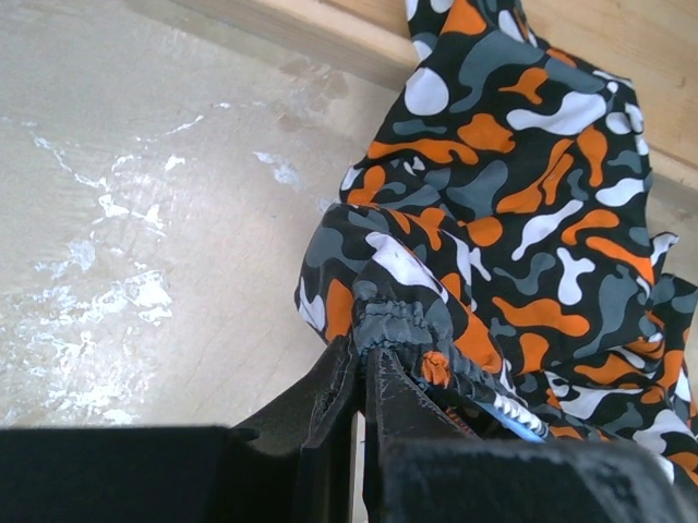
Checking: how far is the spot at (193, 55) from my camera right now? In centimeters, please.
About 31.7 cm.
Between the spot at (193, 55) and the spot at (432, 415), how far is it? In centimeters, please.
About 30.9 cm.
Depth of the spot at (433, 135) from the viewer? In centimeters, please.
About 30.9 cm.
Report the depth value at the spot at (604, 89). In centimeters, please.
About 27.0 cm.
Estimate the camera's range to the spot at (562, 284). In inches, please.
About 12.6 in.
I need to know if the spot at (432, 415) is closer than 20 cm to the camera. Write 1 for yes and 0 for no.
1
